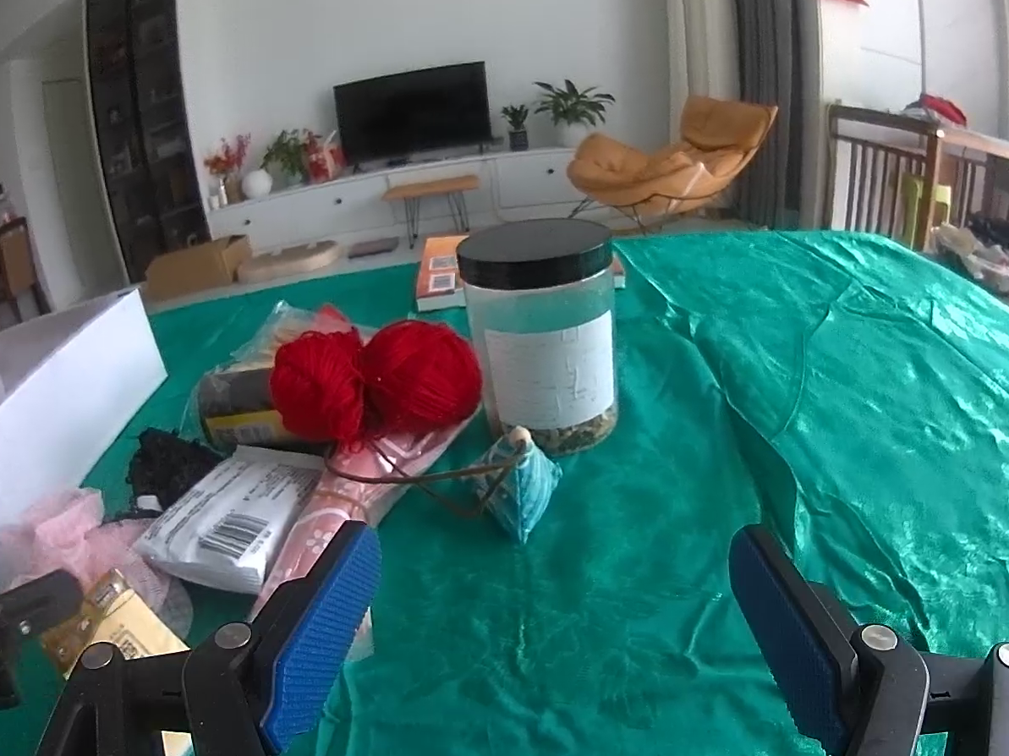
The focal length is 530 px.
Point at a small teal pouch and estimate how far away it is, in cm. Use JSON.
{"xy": [522, 495], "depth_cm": 23.9}
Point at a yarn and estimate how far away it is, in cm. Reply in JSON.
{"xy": [380, 379], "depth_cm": 25.8}
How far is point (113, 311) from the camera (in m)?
0.372
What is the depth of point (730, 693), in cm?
17.0
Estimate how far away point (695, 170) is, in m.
1.817
